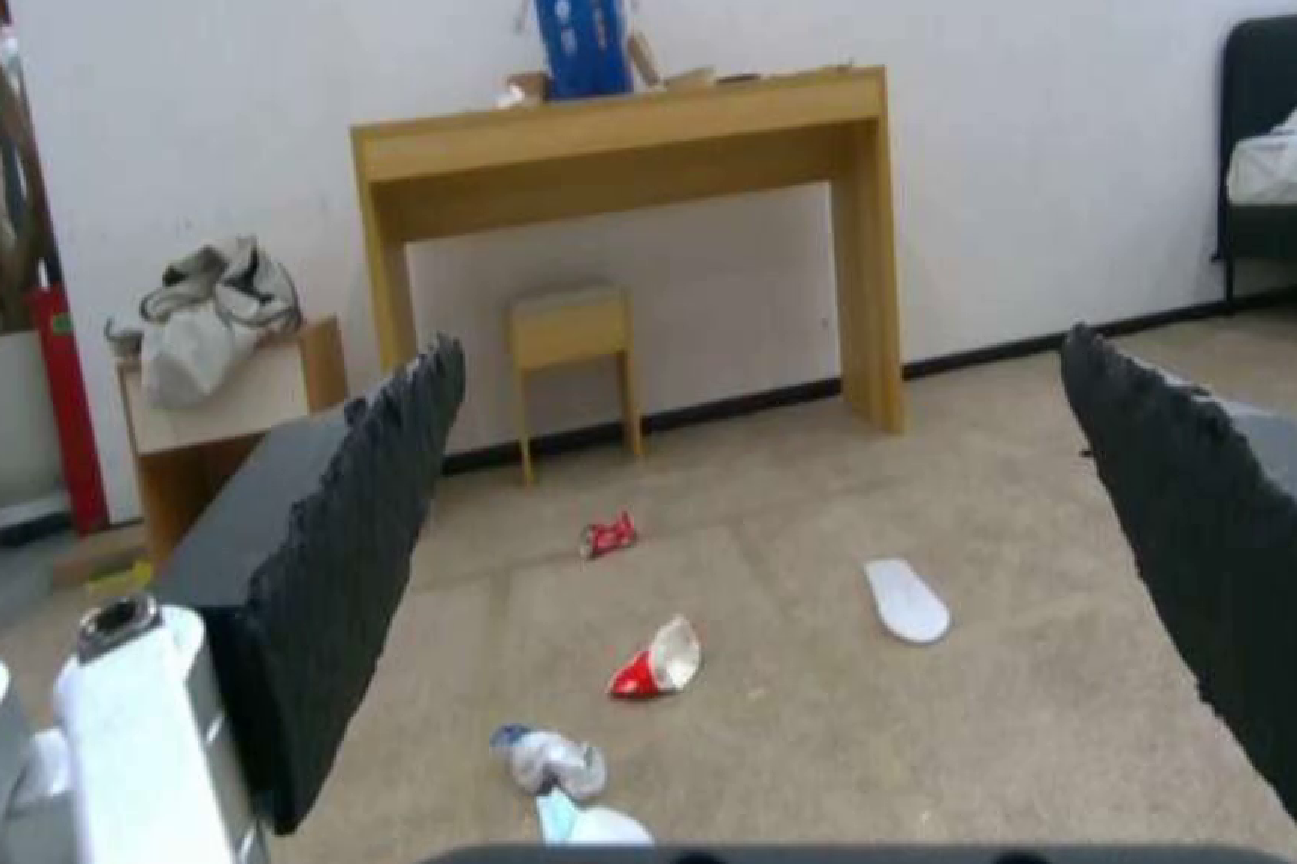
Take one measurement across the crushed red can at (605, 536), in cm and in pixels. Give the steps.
Physical size ≈ 12.0 cm
Edge pixels: (581, 546), (633, 525)
Size in pixels = √((633 - 581)² + (546 - 525)²) = 56 px
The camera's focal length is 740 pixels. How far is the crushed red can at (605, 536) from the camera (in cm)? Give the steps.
Distance = focal length · physical size / size in pixels = 740 · 12.0 / 56 = 158.6 cm
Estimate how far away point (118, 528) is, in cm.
212.0
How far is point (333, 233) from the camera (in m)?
2.189
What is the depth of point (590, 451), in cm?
232.9
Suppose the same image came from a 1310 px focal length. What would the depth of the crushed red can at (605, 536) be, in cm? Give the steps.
Distance = focal length · physical size / size in pixels = 1310 · 12.0 / 56 = 280.7 cm
